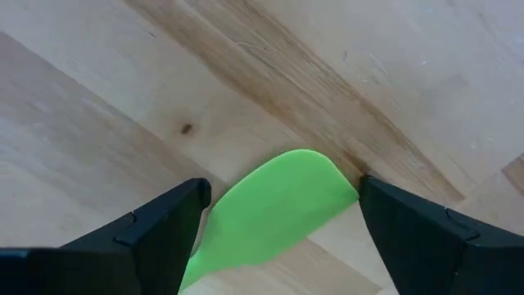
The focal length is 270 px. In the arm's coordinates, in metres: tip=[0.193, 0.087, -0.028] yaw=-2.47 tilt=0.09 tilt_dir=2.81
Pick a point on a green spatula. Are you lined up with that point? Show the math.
Green spatula: pixel (291, 195)
Where the gripper would land: (287, 190)
Gap right in the picture ≈ 0.000 m
Gap up in the picture ≈ 0.009 m
Picture right, in the arm's axes = (cos(yaw), sin(yaw)) = (cos(-2.47), sin(-2.47)) = (-0.783, -0.622)
Picture up, in the arm's axes = (-sin(yaw), cos(yaw)) = (0.622, -0.783)
Move = gap right × picture right + gap up × picture up = 0.000 × (-0.783, -0.622) + 0.009 × (0.622, -0.783) = (0.006, -0.007) m
Target = tip + move = (0.193, 0.087) + (0.006, -0.007) = (0.199, 0.080) m
Distance to move = √(0.006² + (-0.007)²) = 0.009 m
Lined up (within 0.02 m)? 0.009 < 0.02, so yes
